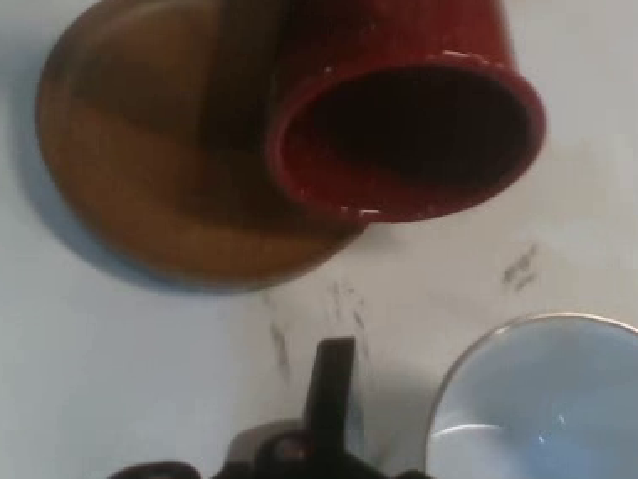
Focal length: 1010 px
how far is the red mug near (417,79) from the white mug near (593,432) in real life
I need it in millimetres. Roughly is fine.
152 mm
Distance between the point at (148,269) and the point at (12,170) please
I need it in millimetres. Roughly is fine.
65 mm
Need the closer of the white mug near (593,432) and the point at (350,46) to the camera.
the point at (350,46)
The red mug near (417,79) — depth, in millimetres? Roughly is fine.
404 mm
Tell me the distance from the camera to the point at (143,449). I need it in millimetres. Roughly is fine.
366 mm
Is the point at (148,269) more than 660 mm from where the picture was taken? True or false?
false
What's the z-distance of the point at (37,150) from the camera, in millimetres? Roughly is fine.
408 mm
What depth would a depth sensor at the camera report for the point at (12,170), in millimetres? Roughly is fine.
403 mm
